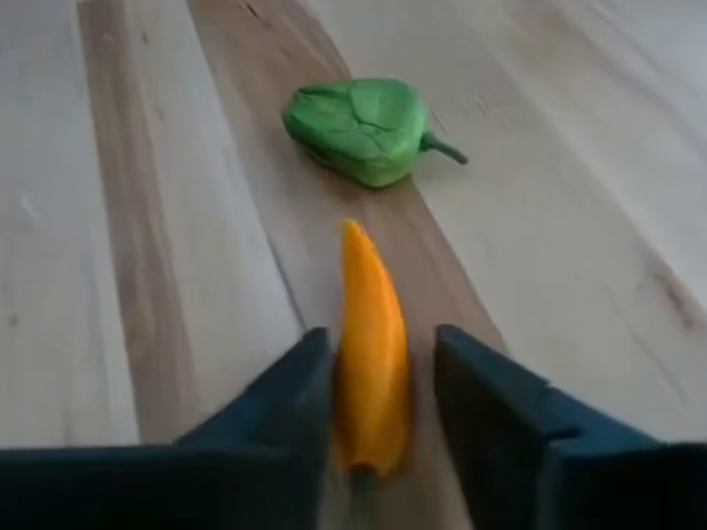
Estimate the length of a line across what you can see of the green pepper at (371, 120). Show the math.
Real size: about 2.8 cm
Edge pixels: (364, 79), (382, 186)
Apparent size = sqrt((382 - 364)^2 + (186 - 79)^2) = 109 px
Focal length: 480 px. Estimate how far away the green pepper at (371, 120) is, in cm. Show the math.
Distance from the camera = focal length * real size / apparent size = 480 * 2.8 / 109 = 12.3 cm
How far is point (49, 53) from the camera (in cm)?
17.4
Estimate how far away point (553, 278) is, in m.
0.107
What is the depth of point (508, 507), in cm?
6.9
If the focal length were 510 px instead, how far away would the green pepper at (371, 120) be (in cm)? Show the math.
Distance from the camera = focal length * real size / apparent size = 510 * 2.8 / 109 = 13.1 cm
